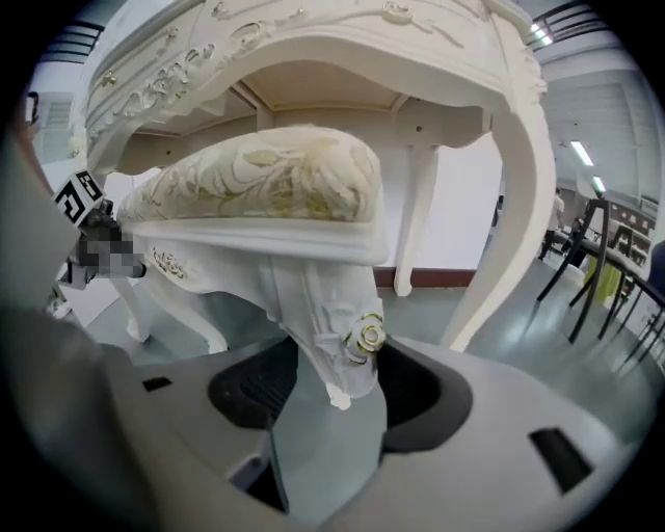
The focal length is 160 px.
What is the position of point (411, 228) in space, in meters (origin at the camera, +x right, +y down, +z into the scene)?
(0.256, -0.116, 0.487)

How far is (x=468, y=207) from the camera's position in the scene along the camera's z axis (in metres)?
0.505

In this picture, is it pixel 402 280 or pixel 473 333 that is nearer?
pixel 473 333

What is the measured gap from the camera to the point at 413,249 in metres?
0.520

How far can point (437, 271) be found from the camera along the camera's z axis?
644mm

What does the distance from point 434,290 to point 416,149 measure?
1.931 feet

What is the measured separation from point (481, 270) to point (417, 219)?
0.307 meters

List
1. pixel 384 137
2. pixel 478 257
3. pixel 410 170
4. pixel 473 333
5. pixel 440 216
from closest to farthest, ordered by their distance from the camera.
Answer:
1. pixel 473 333
2. pixel 384 137
3. pixel 410 170
4. pixel 440 216
5. pixel 478 257

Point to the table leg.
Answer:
[509, 209]

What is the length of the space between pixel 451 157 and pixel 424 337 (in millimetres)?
636

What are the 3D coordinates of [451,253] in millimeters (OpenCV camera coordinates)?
(520, -43, 608)

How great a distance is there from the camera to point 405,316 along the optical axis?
1.774 feet

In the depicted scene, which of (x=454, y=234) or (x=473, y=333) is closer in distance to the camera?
(x=473, y=333)

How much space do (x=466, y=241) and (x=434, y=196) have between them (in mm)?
279

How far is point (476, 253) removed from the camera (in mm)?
607

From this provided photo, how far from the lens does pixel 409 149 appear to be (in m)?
0.407

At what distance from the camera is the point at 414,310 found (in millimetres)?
565

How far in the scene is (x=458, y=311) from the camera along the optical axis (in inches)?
9.79
